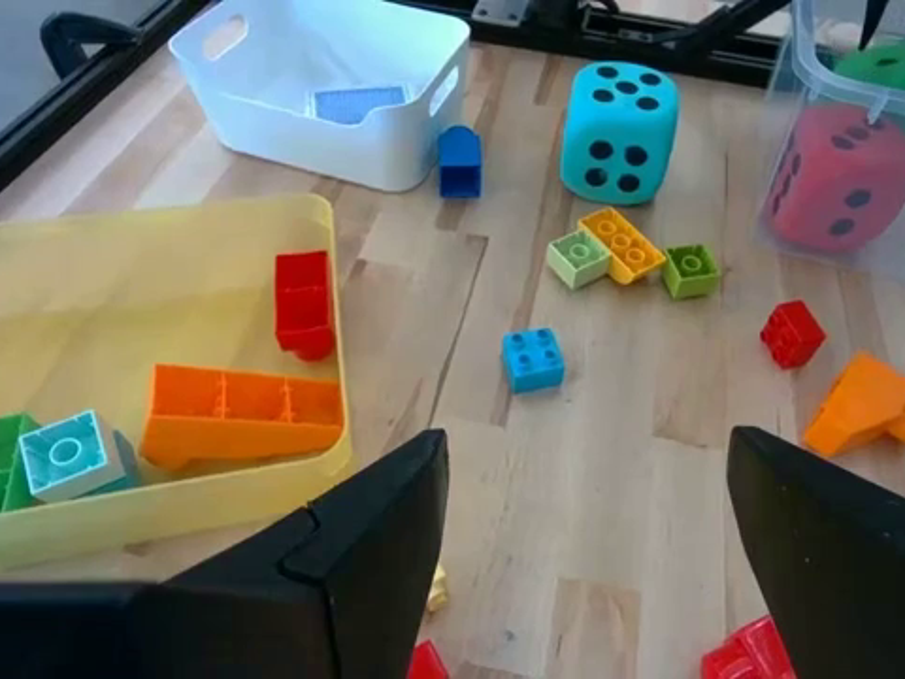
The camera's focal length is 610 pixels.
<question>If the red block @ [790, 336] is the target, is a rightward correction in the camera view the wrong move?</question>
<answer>No.</answer>
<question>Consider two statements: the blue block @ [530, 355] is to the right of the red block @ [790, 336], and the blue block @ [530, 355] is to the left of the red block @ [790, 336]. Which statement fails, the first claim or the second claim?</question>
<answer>The first claim.</answer>
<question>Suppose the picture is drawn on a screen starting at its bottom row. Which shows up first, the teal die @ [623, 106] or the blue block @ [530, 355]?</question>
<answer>The blue block.</answer>
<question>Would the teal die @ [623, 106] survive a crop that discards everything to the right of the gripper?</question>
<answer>No.</answer>
